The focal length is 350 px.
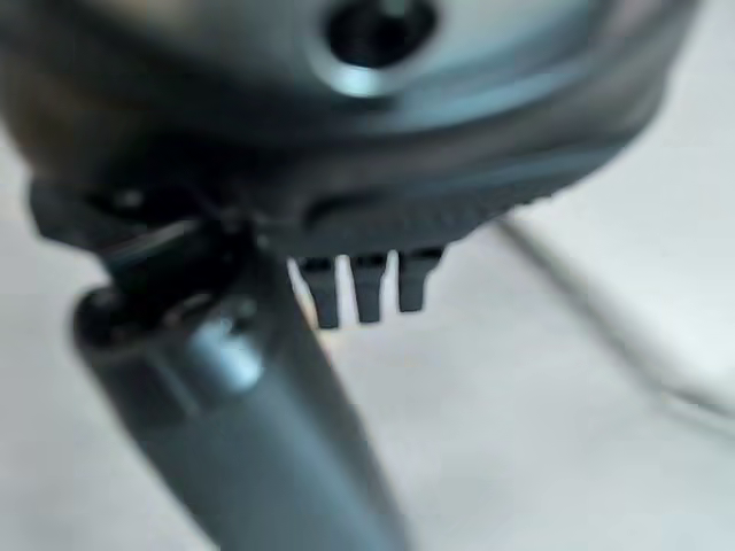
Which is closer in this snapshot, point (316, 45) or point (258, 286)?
point (316, 45)

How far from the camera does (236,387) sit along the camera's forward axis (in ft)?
0.20

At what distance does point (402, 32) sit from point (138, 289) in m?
0.06

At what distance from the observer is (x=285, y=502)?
73mm

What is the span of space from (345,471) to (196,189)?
0.217ft

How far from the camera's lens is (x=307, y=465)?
0.07 m

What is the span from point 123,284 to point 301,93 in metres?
0.04

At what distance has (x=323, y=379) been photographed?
77 millimetres

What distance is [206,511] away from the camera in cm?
6.7

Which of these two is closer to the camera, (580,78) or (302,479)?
(580,78)

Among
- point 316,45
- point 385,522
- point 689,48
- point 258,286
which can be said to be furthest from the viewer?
point 689,48

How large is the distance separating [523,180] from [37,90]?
71mm

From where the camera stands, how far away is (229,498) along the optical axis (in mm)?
67

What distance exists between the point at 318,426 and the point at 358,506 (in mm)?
26

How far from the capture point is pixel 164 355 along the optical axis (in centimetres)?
5.7

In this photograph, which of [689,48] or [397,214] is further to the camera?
[689,48]

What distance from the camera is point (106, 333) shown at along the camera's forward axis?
0.189 feet

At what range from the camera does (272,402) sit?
2.57 inches

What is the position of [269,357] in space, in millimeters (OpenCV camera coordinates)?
(-18, 13, 64)

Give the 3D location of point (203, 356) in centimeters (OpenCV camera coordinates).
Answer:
(-2.7, 1.2, 5.8)

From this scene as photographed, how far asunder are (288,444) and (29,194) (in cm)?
6.2

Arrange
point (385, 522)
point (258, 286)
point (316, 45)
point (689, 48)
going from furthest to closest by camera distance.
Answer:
1. point (689, 48)
2. point (385, 522)
3. point (258, 286)
4. point (316, 45)

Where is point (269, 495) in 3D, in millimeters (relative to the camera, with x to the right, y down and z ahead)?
(-20, 42, 71)
